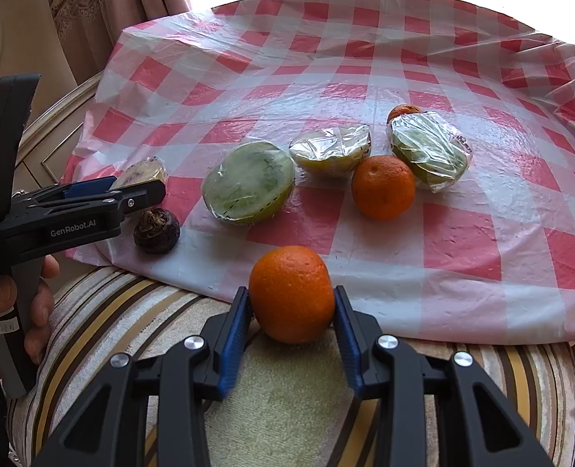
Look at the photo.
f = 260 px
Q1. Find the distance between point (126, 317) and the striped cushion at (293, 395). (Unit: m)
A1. 0.106 meters

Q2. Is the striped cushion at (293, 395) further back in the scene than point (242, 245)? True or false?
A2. false

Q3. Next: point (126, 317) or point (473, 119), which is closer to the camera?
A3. point (126, 317)

